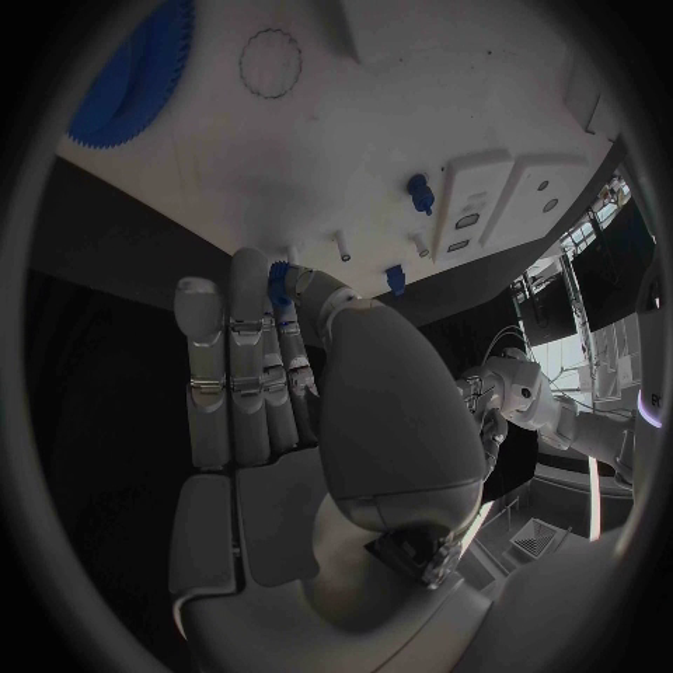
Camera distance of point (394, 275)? 20 cm
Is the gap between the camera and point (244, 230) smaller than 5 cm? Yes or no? No
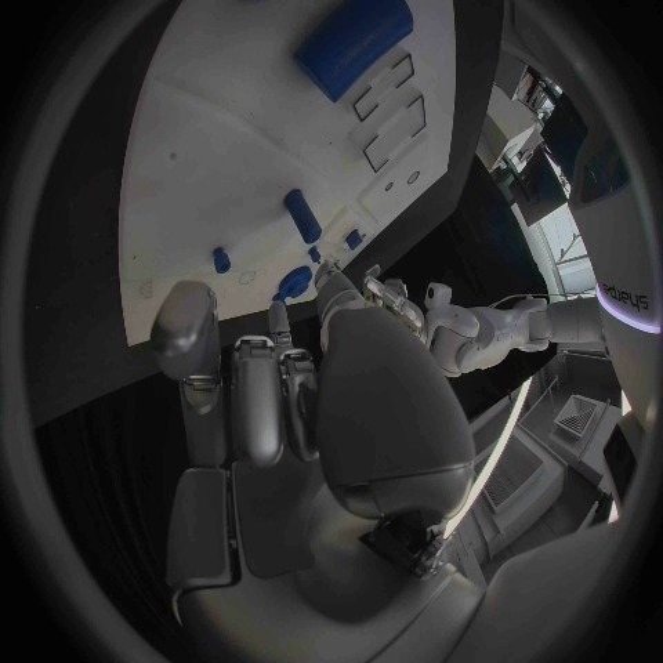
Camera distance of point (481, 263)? 103 cm
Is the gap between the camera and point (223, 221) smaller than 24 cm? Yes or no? Yes
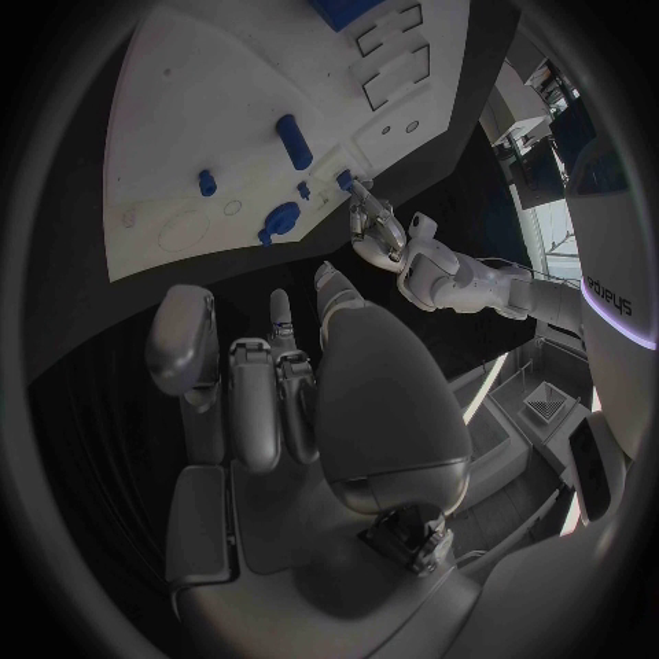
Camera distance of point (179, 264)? 21 cm
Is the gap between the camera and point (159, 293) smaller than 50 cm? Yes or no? Yes
